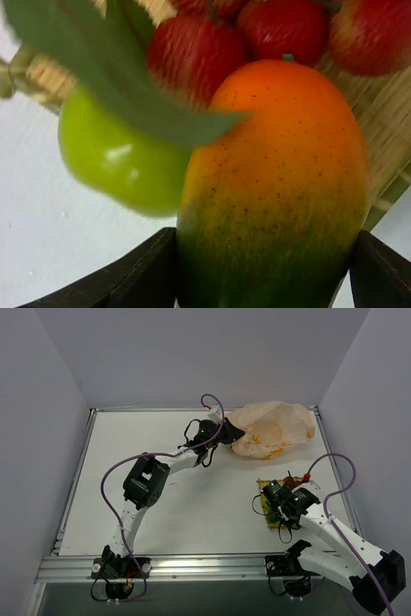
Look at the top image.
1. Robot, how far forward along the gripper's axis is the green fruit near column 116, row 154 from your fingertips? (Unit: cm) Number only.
3.3
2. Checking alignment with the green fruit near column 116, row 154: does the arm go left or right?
left
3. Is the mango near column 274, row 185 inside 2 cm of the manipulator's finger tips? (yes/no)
no
